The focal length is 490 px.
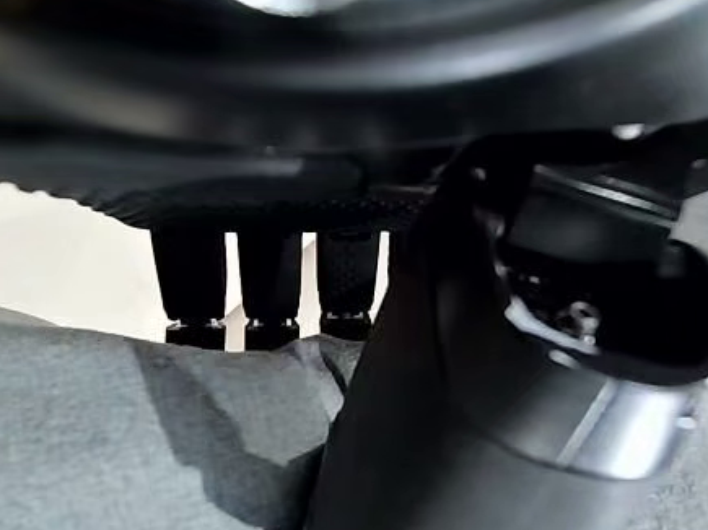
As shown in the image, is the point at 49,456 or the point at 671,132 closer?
the point at 671,132

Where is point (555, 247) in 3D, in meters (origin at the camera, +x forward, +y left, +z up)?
(0.066, -0.026, 0.002)

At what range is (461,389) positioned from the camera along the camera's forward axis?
0.063 meters

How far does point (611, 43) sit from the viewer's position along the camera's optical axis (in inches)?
2.00

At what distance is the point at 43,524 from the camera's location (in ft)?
0.290

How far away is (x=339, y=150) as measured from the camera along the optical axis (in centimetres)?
6.4

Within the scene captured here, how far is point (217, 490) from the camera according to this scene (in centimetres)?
8.8

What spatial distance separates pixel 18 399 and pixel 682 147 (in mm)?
120

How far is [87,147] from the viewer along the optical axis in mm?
61

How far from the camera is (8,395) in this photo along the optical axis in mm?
95

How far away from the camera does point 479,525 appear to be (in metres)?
0.068

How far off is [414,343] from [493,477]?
2.0 centimetres

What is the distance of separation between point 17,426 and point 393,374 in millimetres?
76

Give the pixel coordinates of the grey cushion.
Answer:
(31, 493)

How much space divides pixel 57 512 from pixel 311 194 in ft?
0.250

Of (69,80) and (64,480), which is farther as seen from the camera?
(64,480)

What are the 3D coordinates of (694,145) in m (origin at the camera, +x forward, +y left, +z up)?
(0.063, -0.041, 0.014)
